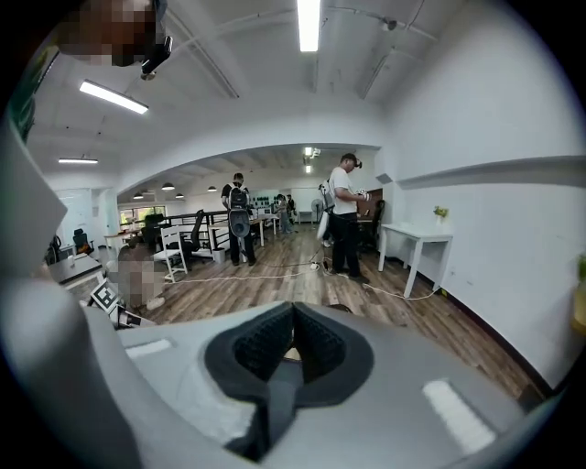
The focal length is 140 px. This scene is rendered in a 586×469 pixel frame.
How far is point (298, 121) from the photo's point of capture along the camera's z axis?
7.147 feet

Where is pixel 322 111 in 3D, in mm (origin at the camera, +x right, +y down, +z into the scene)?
(551, -2297, 2094)

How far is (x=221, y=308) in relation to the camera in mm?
1326

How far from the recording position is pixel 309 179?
5623mm

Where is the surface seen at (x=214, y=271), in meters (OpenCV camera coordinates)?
(-1.402, 0.690, 2.229)

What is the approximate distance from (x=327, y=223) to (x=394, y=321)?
1.440 m

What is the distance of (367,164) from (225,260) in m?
4.251

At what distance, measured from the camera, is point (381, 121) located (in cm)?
201.3

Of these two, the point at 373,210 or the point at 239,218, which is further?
the point at 373,210

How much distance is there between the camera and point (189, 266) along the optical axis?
2379 millimetres

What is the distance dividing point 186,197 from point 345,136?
6.504 metres

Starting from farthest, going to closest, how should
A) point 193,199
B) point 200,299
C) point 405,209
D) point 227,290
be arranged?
point 193,199 > point 405,209 > point 227,290 > point 200,299

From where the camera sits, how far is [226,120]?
7.422ft

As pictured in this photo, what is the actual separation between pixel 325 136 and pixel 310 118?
1.476 feet

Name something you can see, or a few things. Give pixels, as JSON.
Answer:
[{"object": "ceiling strip light", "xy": [309, 22]}]

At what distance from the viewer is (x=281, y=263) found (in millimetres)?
2607

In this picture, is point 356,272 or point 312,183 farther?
point 312,183

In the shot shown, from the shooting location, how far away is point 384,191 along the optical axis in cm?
249.7
